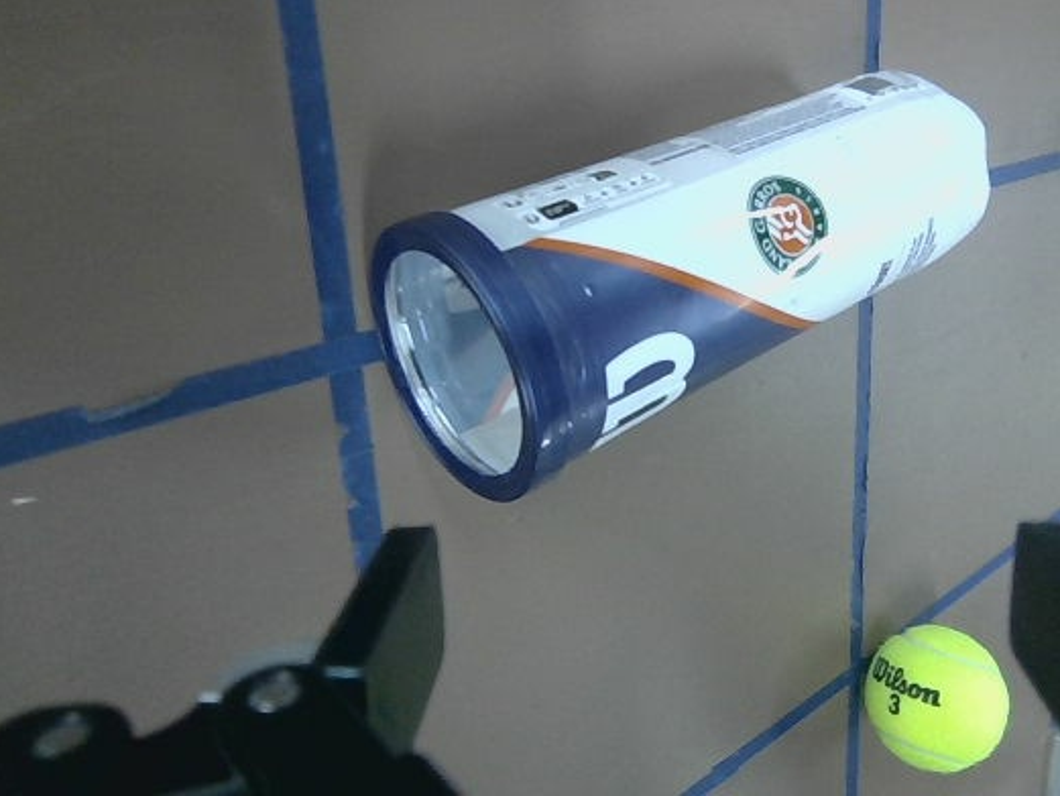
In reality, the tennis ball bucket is 6.6 cm wide.
